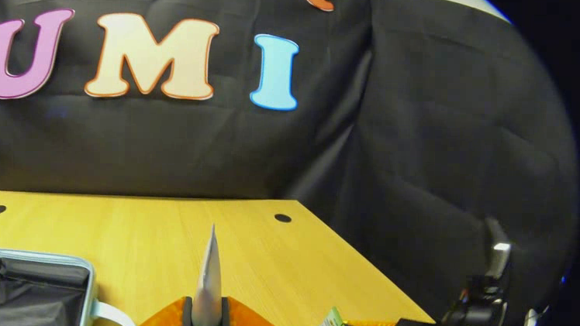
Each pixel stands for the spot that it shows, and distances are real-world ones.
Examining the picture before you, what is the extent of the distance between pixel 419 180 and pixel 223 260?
0.77 meters

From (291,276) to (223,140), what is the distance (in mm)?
444

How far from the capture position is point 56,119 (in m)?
0.41

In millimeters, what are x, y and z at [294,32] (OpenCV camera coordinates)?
(52, -478, 705)

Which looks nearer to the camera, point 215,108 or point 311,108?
point 215,108

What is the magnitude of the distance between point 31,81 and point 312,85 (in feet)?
2.66

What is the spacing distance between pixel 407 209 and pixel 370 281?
1.484 feet

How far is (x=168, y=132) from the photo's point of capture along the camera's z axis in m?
0.59

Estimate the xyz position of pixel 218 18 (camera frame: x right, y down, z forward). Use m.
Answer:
(-0.156, -0.480, 0.580)

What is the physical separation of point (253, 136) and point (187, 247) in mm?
405

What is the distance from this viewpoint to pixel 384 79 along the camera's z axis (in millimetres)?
803

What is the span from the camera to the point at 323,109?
0.82 meters

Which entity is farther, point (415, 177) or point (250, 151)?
point (415, 177)

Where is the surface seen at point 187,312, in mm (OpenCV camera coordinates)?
(-45, 83, 92)

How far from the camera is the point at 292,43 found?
27.78 inches

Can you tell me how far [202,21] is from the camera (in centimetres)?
55.8

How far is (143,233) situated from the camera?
43.8cm

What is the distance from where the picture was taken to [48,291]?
0.570ft

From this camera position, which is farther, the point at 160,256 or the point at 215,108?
the point at 215,108

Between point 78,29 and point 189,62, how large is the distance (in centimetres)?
32.9

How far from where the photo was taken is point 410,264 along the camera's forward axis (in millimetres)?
847
